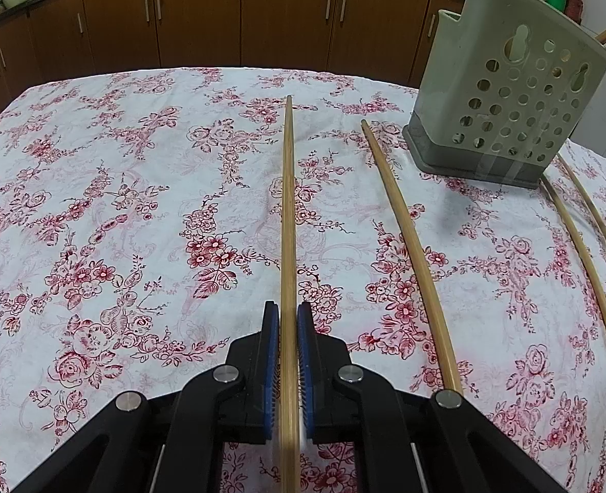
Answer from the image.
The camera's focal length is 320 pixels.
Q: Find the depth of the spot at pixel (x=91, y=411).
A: Along the camera's viewing axis, the spot at pixel (x=91, y=411) is 9.2 cm out.
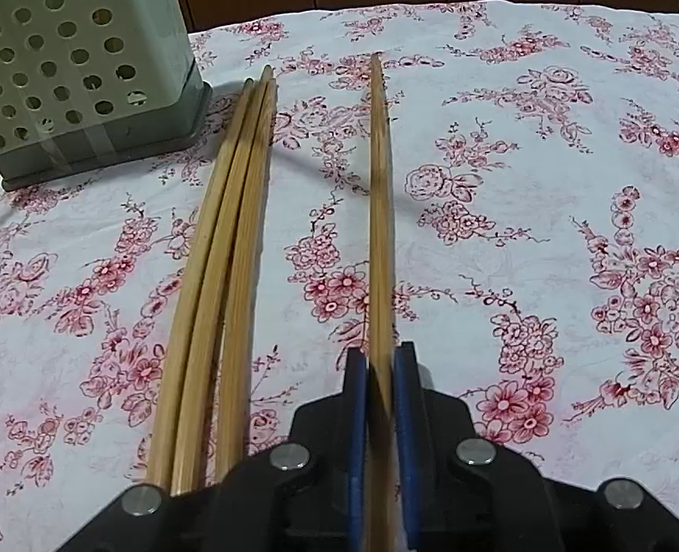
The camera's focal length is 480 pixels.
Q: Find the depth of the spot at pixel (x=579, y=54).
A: Along the camera's viewing axis, the spot at pixel (x=579, y=54) is 22.6 cm out.
